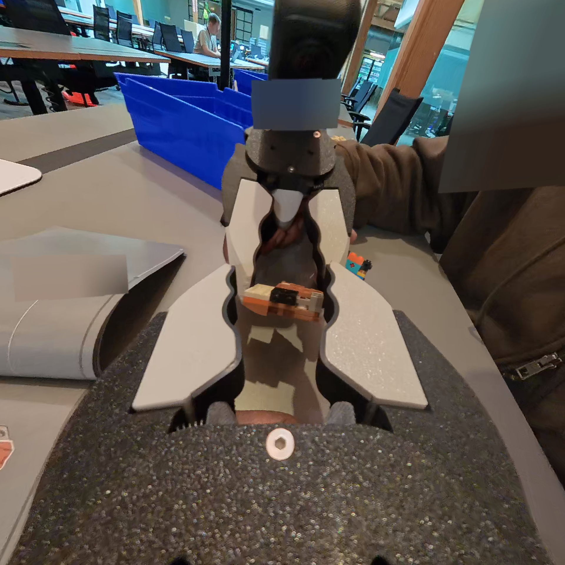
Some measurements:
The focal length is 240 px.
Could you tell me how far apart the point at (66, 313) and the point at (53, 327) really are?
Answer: 0.9 centimeters
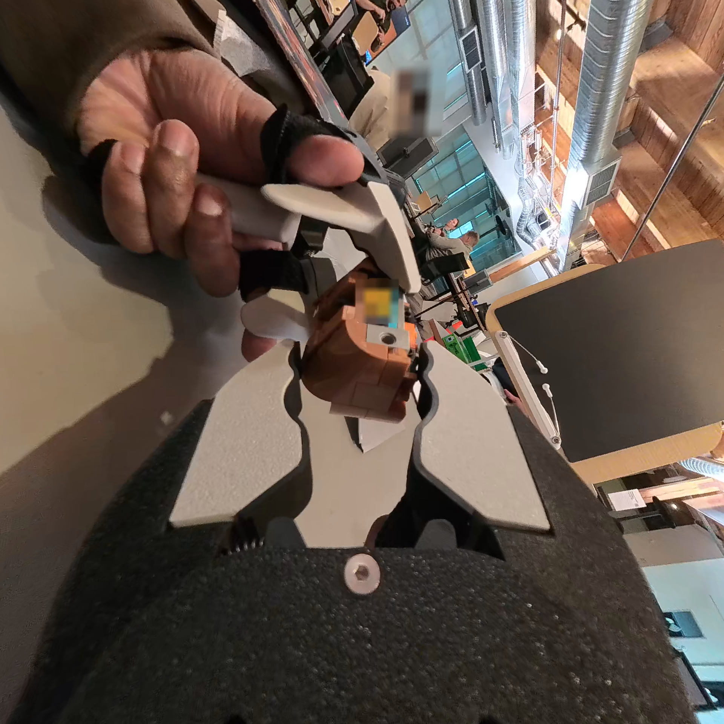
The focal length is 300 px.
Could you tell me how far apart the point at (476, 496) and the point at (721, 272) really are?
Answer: 77.0 centimeters
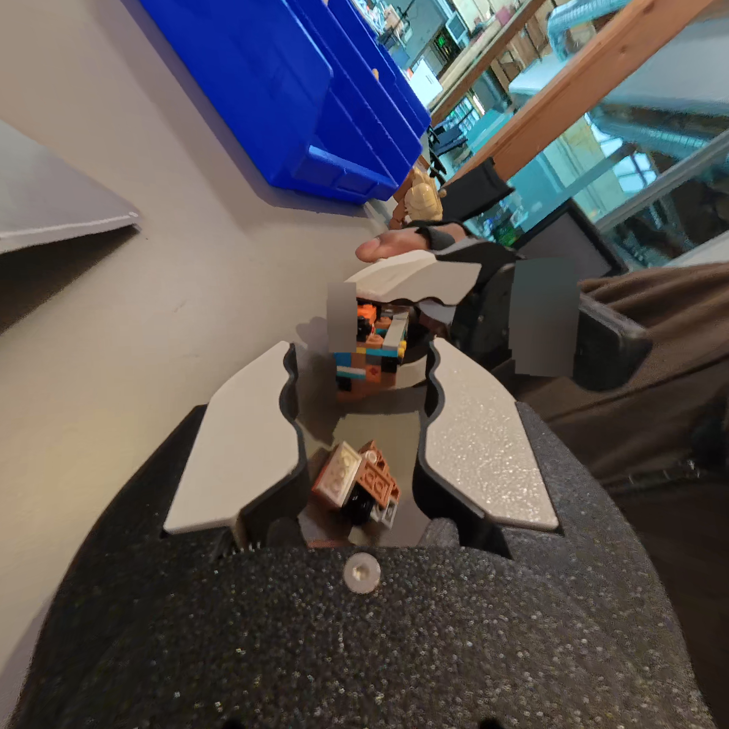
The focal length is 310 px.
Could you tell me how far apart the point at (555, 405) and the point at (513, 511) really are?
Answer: 27.5 centimeters
